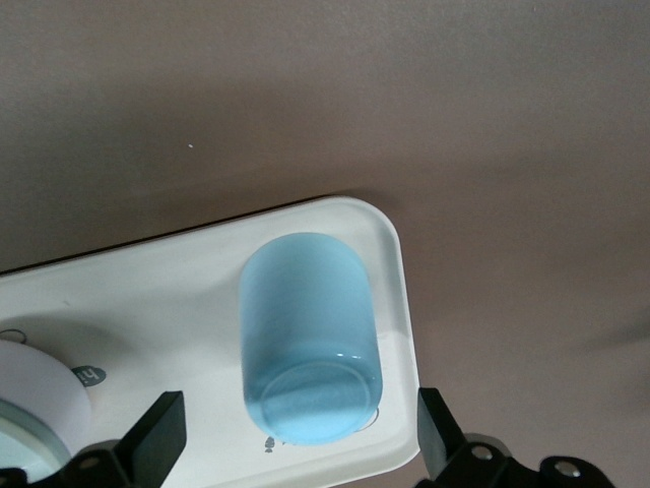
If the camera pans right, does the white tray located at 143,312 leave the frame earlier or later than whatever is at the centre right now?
earlier
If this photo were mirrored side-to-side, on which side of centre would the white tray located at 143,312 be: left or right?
right
